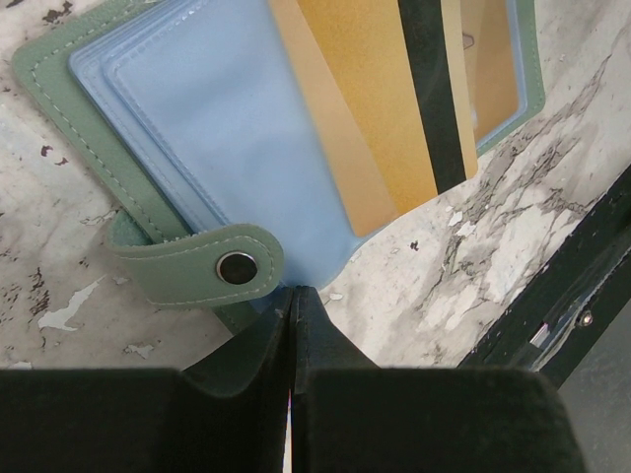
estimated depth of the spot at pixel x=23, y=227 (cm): 10.6
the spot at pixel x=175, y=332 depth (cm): 13.7
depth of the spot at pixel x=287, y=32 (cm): 11.4
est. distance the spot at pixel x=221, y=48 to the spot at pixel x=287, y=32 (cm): 1.9
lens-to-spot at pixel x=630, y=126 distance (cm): 24.7
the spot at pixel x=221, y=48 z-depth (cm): 10.7
